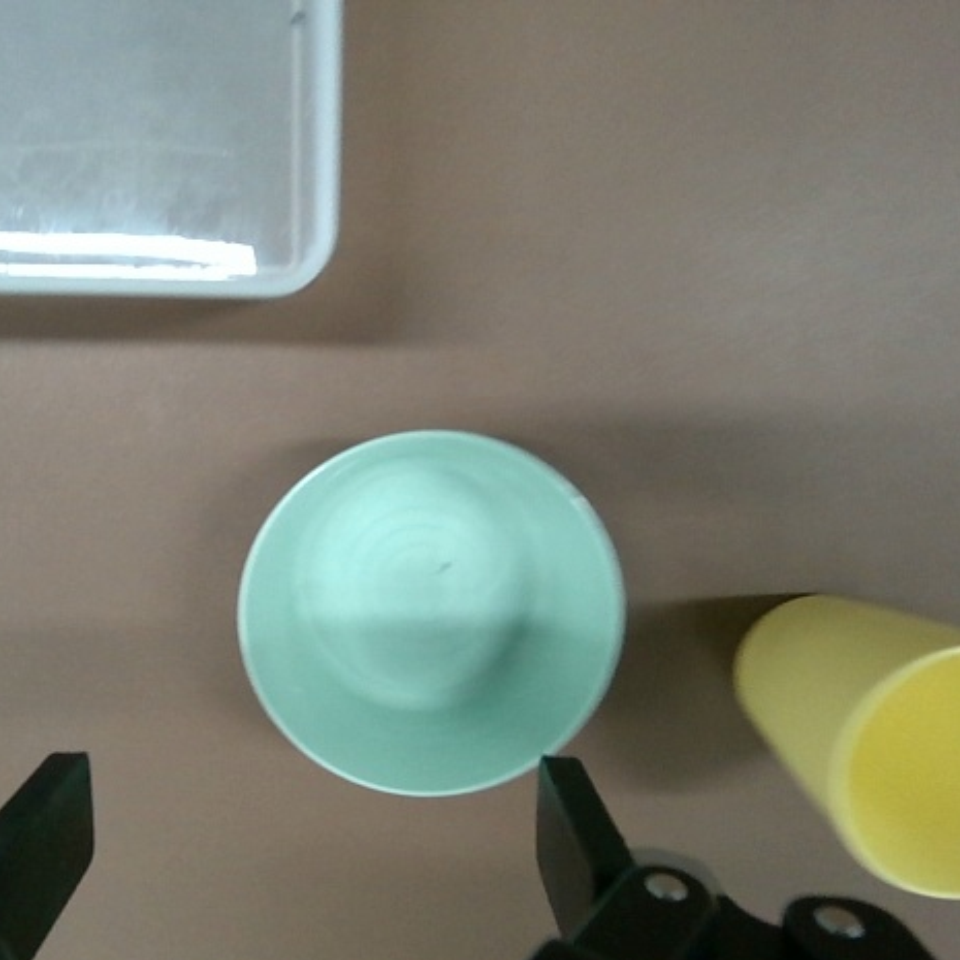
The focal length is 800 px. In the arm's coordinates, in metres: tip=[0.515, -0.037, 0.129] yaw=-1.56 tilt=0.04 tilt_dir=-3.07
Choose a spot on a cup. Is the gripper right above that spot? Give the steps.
Cup: pixel (432, 589)
Going straight down, the gripper lands at: (335, 624)
Gap right in the picture ≈ 0.036 m
Gap up in the picture ≈ 0.014 m
Picture right, in the arm's axes = (cos(yaw), sin(yaw)) = (cos(-1.56), sin(-1.56)) = (0.011, -1.000)
Picture up, in the arm's axes = (-sin(yaw), cos(yaw)) = (1.000, 0.011)
Move = gap right × picture right + gap up × picture up = 0.036 × (0.011, -1.000) + 0.014 × (1.000, 0.011) = (0.014, -0.036) m
Target = tip + move = (0.515, -0.037) + (0.014, -0.036) = (0.529, -0.073) m
Distance to move = √(0.014² + (-0.036)²) = 0.039 m
Lined up (within 0.02 m)? 0.039 ≥ 0.02, so no
